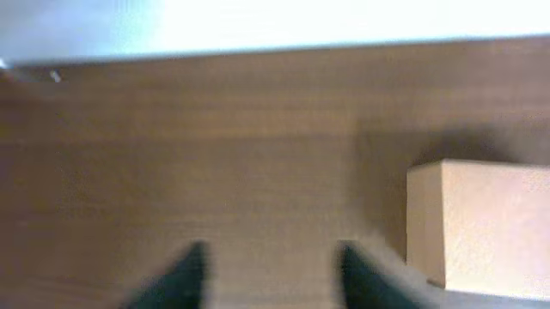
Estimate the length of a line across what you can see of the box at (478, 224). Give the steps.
True size ≈ 13.8 cm
Endpoints: (478, 161), (478, 292)
Size in the image = 292 - 161 = 131 px
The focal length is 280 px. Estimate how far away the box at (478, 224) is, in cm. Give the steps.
Depth = focal length × true size / size in the image = 280 × 13.8 / 131 = 29.5 cm
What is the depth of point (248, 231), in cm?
41.2
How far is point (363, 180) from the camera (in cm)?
41.6
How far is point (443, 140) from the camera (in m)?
0.420
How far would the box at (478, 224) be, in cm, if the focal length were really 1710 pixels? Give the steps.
Depth = focal length × true size / size in the image = 1710 × 13.8 / 131 = 180.1 cm
